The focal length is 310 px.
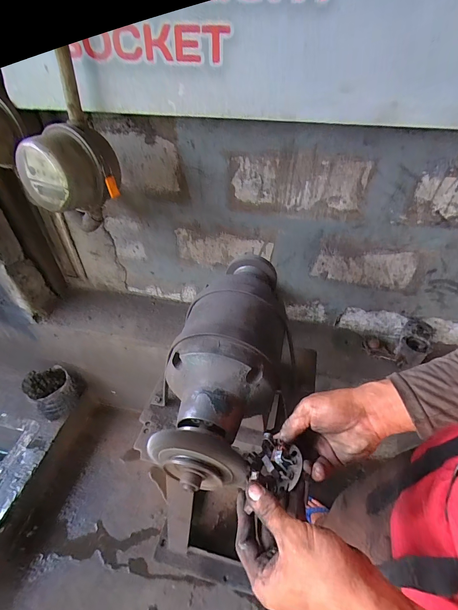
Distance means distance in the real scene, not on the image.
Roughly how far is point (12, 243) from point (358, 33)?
1011mm

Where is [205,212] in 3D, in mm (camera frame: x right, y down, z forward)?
(-67, -269, 885)

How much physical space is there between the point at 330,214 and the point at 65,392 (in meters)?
1.134

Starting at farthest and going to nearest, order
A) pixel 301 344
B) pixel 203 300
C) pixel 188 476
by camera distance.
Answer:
pixel 301 344, pixel 203 300, pixel 188 476

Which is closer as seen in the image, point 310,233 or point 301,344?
point 310,233

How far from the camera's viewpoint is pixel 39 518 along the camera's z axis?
1.102 m

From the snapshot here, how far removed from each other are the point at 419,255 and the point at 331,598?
0.834 metres

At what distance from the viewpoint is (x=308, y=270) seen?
0.945 meters

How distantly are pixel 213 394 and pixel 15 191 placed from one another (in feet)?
2.857

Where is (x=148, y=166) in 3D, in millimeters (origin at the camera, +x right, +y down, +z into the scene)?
(-215, -371, 821)

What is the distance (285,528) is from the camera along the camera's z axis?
273 millimetres

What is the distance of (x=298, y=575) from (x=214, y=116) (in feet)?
2.428

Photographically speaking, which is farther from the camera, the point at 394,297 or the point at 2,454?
the point at 2,454

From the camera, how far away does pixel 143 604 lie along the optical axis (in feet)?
3.096

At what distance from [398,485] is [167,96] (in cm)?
87.1

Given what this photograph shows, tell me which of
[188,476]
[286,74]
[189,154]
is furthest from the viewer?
[189,154]

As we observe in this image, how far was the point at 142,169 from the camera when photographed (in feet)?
2.720

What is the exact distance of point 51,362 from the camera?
1298mm

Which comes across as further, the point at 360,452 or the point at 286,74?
the point at 286,74

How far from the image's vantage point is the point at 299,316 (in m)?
1.087

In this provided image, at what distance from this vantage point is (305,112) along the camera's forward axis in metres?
0.664

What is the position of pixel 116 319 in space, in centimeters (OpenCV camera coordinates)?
(-40.6, 5.2, 110.8)

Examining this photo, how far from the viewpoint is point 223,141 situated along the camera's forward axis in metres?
0.728
